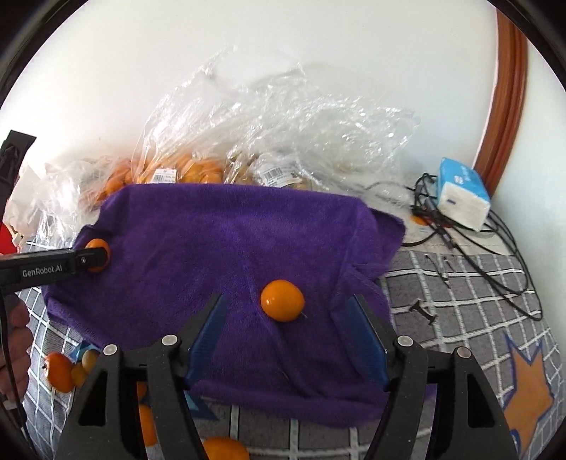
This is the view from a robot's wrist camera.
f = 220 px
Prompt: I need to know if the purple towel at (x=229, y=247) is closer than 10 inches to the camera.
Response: Yes.

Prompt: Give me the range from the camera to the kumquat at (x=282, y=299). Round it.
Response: Around 6 inches.

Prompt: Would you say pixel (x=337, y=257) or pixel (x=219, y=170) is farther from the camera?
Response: Pixel (x=219, y=170).

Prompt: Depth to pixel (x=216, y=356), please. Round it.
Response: Around 6 inches.

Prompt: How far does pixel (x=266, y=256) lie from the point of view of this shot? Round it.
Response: Around 8 inches.

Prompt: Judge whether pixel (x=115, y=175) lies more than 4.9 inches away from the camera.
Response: Yes.

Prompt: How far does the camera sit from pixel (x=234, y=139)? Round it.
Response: Around 12 inches.

